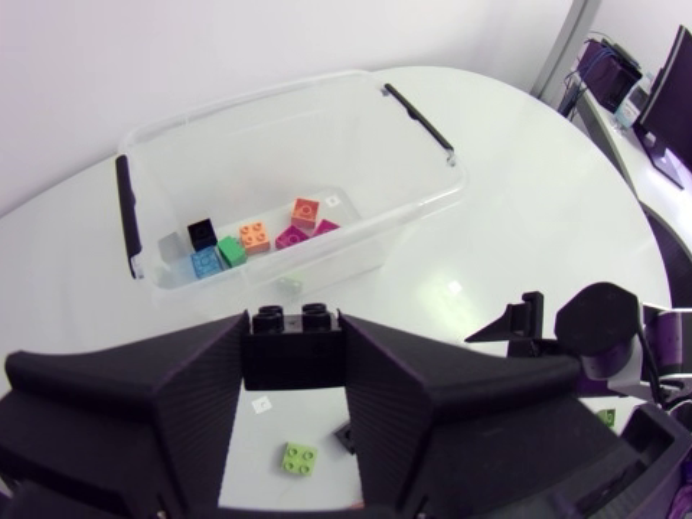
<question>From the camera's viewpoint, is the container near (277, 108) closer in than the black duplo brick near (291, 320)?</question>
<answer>No.</answer>
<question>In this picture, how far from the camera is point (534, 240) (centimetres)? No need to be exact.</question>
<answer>About 49cm.</answer>
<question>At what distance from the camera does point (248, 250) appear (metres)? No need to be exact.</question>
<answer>About 0.38m.</answer>
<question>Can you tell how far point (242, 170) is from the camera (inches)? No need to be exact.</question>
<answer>About 14in.</answer>
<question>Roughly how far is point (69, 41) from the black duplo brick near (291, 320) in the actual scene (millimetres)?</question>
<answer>About 478mm.</answer>
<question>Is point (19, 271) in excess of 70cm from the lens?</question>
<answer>No.</answer>
